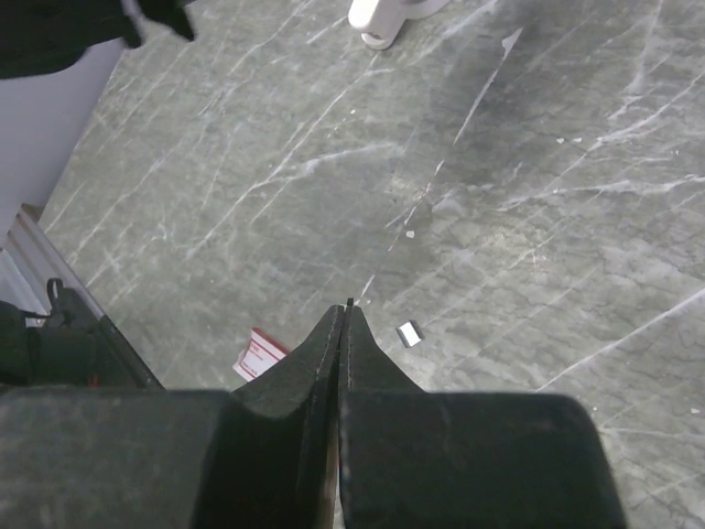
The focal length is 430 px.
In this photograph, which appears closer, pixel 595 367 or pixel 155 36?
pixel 595 367

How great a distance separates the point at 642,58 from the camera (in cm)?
27.7

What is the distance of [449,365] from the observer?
0.300 metres

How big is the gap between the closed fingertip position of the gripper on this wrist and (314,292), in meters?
0.218

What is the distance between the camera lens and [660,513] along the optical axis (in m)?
0.232

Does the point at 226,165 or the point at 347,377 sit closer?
the point at 347,377

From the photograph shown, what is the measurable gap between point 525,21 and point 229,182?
0.298 m

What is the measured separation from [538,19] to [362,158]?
16.5 centimetres

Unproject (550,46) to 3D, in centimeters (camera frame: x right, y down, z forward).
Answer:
(13.6, -15.4, 30.7)

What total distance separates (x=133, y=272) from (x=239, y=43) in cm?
28.0

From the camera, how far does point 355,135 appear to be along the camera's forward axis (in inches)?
14.73

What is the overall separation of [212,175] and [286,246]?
5.29 inches

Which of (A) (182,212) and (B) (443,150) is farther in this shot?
(A) (182,212)

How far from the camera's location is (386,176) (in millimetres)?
352

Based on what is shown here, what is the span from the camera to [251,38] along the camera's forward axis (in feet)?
1.517

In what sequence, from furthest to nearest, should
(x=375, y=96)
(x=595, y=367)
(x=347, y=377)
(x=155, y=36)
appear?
(x=155, y=36) > (x=375, y=96) > (x=595, y=367) > (x=347, y=377)

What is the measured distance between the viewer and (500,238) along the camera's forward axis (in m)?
0.299

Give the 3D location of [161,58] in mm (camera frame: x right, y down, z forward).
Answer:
(-249, -254, 537)

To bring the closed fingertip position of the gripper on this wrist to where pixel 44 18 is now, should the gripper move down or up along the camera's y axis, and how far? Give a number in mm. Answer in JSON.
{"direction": "up", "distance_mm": 109}

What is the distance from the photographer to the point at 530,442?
0.102ft

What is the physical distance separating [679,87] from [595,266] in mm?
121

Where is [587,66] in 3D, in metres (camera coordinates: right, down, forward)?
(0.155, -0.133, 0.292)

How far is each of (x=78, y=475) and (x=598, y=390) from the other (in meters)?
0.284

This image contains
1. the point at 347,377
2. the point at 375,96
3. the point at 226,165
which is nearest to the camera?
the point at 347,377

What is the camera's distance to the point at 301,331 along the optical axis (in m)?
0.364

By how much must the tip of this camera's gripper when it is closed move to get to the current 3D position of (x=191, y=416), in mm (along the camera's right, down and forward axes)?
(-8, -7, -117)

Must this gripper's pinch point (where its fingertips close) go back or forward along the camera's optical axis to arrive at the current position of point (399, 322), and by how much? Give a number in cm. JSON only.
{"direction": "forward", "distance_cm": 17.4}
